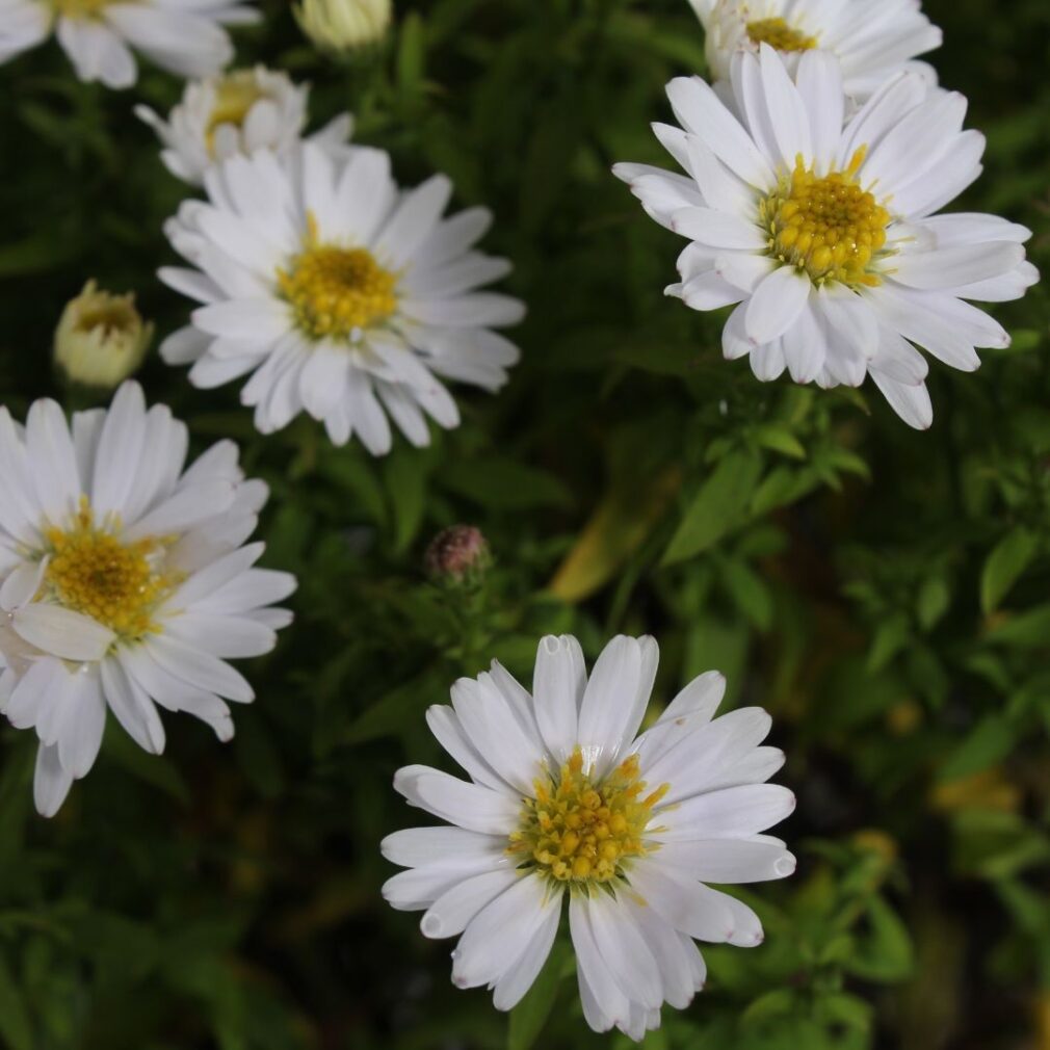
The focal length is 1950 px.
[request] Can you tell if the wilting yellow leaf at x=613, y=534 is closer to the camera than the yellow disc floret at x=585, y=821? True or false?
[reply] false
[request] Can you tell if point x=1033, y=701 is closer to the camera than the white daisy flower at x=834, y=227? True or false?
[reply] false
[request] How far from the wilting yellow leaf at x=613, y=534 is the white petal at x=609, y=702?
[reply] 45 mm
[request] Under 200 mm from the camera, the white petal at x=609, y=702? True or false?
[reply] true
